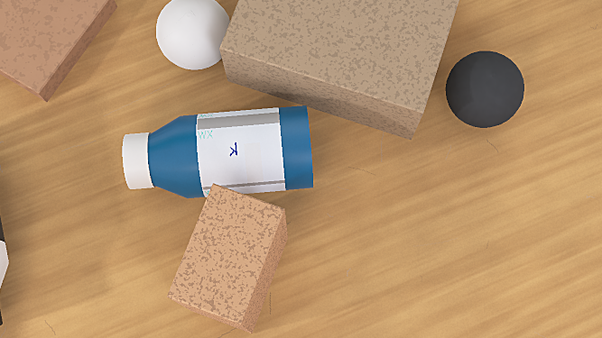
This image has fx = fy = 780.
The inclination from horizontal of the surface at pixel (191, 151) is 10 deg.
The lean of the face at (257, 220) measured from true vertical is 90 deg.
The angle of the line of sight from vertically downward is 15 deg.
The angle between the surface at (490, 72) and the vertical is 83 deg.
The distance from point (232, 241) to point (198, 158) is 0.065 m.
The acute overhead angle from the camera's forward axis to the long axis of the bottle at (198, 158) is 86 deg.
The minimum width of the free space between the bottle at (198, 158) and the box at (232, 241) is 0.008 m.
